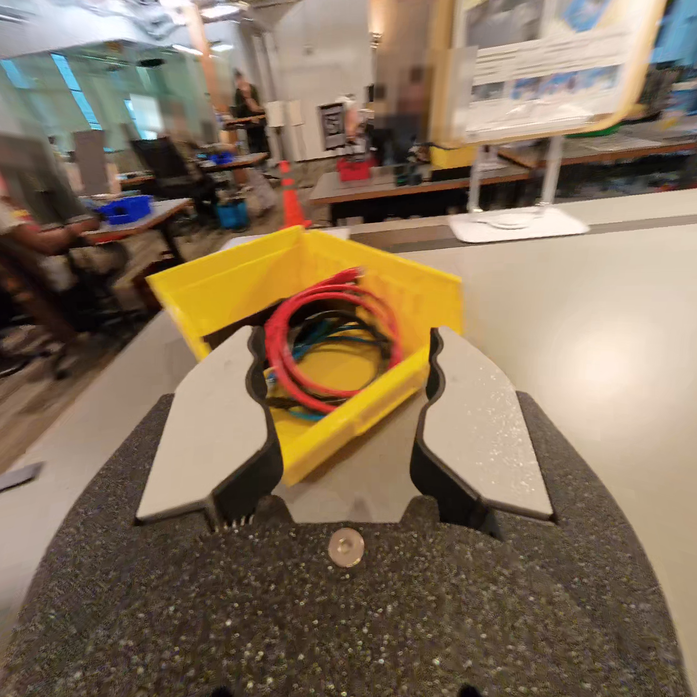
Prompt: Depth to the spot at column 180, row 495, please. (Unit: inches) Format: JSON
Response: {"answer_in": 2.4}

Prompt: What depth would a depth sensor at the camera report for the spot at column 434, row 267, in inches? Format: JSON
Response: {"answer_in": 19.9}

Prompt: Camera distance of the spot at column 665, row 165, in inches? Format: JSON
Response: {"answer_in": 62.6}

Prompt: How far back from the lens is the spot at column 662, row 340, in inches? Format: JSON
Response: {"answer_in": 12.4}

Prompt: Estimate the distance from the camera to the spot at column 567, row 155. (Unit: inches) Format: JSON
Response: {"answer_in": 60.1}

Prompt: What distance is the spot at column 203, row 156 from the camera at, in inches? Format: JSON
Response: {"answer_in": 143.3}

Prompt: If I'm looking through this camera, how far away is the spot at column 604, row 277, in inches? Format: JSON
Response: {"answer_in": 16.4}

